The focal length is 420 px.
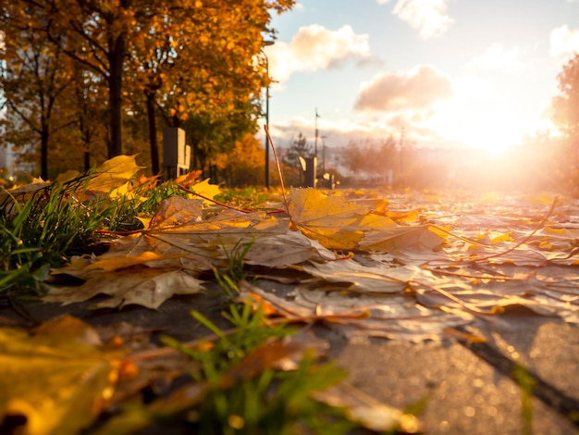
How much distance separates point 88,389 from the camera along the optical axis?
615mm

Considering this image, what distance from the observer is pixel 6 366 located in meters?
0.63

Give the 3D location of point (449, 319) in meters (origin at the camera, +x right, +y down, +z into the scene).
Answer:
(0.39, 0.25, 1.01)

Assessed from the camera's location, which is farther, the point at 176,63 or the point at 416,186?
the point at 416,186

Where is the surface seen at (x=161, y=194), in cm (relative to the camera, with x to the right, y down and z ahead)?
(-101, -18, 328)

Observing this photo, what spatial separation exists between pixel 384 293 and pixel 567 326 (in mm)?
447

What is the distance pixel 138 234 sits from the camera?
1.72 meters

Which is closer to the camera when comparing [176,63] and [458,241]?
[458,241]

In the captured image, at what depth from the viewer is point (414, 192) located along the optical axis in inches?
554

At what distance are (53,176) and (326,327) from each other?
29.7 m

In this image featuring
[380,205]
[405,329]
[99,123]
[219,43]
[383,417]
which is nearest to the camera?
[383,417]

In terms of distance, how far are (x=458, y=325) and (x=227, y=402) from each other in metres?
0.63

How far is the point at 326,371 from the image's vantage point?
61cm

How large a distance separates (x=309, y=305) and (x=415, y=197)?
9.97 metres

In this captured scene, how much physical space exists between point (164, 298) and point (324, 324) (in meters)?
0.43

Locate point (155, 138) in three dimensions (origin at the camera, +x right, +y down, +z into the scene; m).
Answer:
(-4.35, -2.57, 13.52)

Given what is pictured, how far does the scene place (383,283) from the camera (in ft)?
4.11

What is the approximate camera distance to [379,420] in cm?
58

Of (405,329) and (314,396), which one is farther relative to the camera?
(405,329)

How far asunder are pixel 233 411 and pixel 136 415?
12cm

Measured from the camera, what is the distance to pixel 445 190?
17812 millimetres

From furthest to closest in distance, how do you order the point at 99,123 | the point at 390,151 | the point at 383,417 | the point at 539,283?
the point at 390,151, the point at 99,123, the point at 539,283, the point at 383,417

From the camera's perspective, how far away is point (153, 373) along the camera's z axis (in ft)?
2.30
